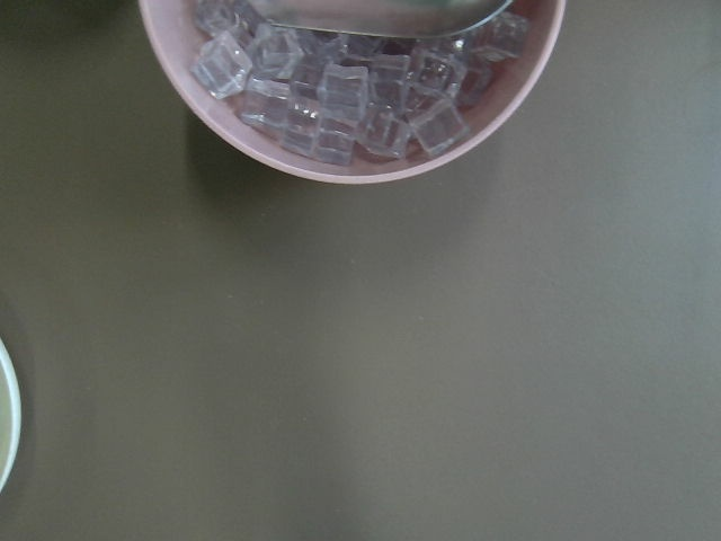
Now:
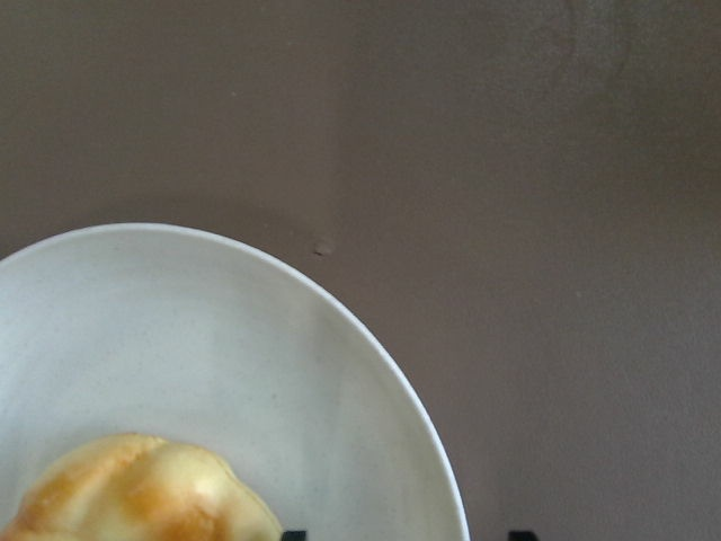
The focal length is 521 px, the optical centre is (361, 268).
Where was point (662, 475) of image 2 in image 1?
[115, 335]
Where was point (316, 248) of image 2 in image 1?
out of view
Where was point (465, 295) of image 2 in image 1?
[19, 265]
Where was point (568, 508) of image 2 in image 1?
[77, 357]
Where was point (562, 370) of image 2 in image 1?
[67, 294]
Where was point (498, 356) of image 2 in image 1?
[38, 292]
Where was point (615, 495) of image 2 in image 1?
[96, 347]
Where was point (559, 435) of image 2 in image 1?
[69, 324]
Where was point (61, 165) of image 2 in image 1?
out of view
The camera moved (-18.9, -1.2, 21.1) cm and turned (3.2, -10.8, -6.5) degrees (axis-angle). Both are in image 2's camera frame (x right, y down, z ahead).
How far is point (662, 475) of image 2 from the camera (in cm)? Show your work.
Same point in image 1: (115, 335)
Lens distortion: small
Corrected for the turn = (115, 335) rotated by (-3.2, 10.8, 6.5) degrees = (218, 338)
Disparity in x = 218 - 662 = -444 px
Pixels from centre = 218 - 361 = -143 px
Depth = (focal length * move right - pixels from centre * move ahead) / disparity = (521 * (-18.9) - (-143) * 21.1) / (-444) = (-9846.9 - (-3017.3)) / (-444) = -6829.6 / (-444) = 15.4 cm
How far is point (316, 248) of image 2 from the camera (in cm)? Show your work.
Same point in image 1: out of view, so can't triangulate
Estimated depth ≈ 17.4 cm
